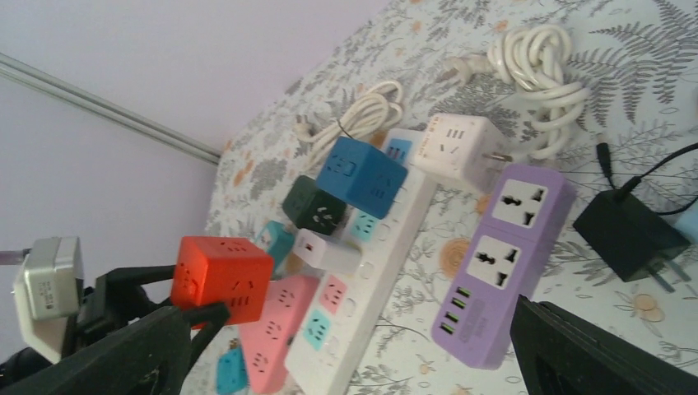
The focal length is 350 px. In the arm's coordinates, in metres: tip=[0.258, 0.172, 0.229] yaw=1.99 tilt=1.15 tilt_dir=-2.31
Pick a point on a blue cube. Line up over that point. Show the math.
Blue cube: at (362, 176)
Where the gripper would land: (590, 378)
Error right in the image ≈ -0.115 m
Error up in the image ≈ 0.172 m
Image right, in the arm's axes = (cos(yaw), sin(yaw)) = (cos(1.99), sin(1.99)) = (-0.407, 0.913)
Image up, in the arm's axes = (-sin(yaw), cos(yaw)) = (-0.913, -0.407)
Move = error right × image right + error up × image up = -0.115 × (-0.407, 0.913) + 0.172 × (-0.913, -0.407) = (-0.110, -0.175) m
Target = tip + move = (0.258, 0.172) + (-0.110, -0.175) = (0.148, -0.003) m
Length of the move = √((-0.110)² + (-0.175)²) = 0.207 m
Lined up to begin with (within 0.02 m)? 0.207 ≥ 0.02, so no
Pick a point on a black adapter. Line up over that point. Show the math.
Black adapter: at (635, 242)
Where the gripper would land: (590, 378)
Error right in the image ≈ 0.055 m
Error up in the image ≈ 0.067 m
Image right, in the arm's axes = (cos(yaw), sin(yaw)) = (cos(1.99), sin(1.99)) = (-0.407, 0.913)
Image up, in the arm's axes = (-sin(yaw), cos(yaw)) = (-0.913, -0.407)
Move = error right × image right + error up × image up = 0.055 × (-0.407, 0.913) + 0.067 × (-0.913, -0.407) = (-0.084, 0.023) m
Target = tip + move = (0.258, 0.172) + (-0.084, 0.023) = (0.174, 0.195) m
Length of the move = √((-0.084)² + 0.023²) = 0.087 m
Lined up to begin with (within 0.02 m)? 0.087 ≥ 0.02, so no
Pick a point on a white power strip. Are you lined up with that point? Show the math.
White power strip: at (350, 299)
Where the gripper would land: (590, 378)
Error right in the image ≈ -0.188 m
Error up in the image ≈ 0.083 m
Image right, in the arm's axes = (cos(yaw), sin(yaw)) = (cos(1.99), sin(1.99)) = (-0.407, 0.913)
Image up, in the arm's axes = (-sin(yaw), cos(yaw)) = (-0.913, -0.407)
Move = error right × image right + error up × image up = -0.188 × (-0.407, 0.913) + 0.083 × (-0.913, -0.407) = (0.001, -0.205) m
Target = tip + move = (0.258, 0.172) + (0.001, -0.205) = (0.259, -0.033) m
Length of the move = √(0.001² + (-0.205)²) = 0.205 m
Lined up (within 0.02 m)? 0.205 ≥ 0.02, so no
